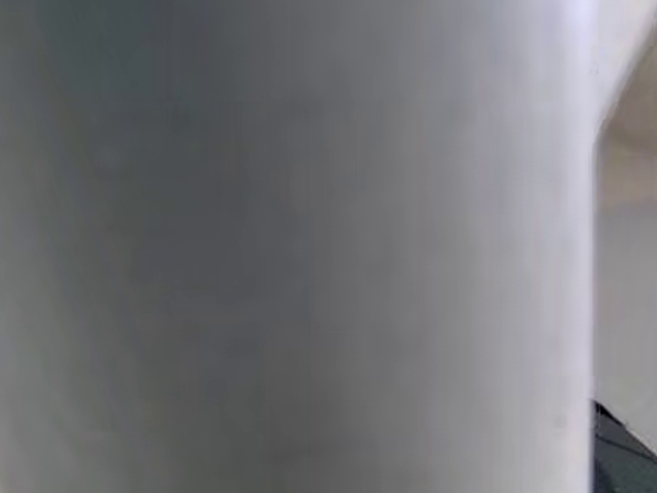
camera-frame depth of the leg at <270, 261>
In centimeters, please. The depth is 4.5 cm.
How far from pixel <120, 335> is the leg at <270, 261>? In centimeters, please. The distance is about 1.2 cm.
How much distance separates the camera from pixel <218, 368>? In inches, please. That's 1.8 in.
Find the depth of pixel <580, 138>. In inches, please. Roughly 2.2 in.
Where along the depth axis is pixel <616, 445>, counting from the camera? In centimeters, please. Estimated at 8.2 cm.
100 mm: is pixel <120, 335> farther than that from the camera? No.
